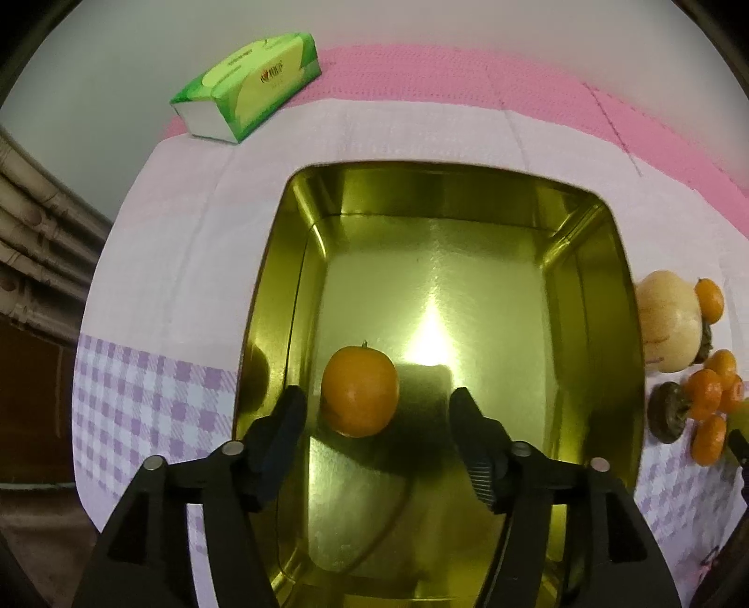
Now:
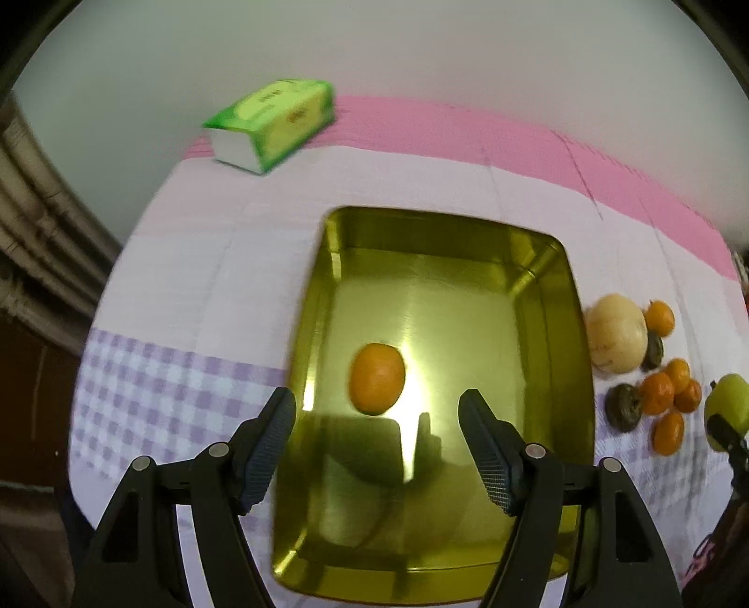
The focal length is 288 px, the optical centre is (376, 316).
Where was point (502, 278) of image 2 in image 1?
[530, 246]
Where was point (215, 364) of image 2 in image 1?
[185, 369]
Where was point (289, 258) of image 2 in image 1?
[263, 235]
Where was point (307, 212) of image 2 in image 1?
[285, 177]
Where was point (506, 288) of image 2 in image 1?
[535, 259]
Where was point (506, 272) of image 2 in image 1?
[534, 239]
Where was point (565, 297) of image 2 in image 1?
[610, 270]
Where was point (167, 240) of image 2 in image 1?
[141, 230]
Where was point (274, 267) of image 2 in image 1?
[246, 248]
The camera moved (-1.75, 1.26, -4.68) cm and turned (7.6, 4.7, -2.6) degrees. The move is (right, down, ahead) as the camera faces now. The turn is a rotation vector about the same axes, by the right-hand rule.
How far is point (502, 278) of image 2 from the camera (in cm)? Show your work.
Same point in image 1: (530, 246)
Lens distortion: too large to triangulate
Estimated depth ≈ 22.0 cm
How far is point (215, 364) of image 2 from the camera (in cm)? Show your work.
Same point in image 1: (185, 369)
Lens distortion: too large to triangulate
Estimated depth ≈ 18.6 cm
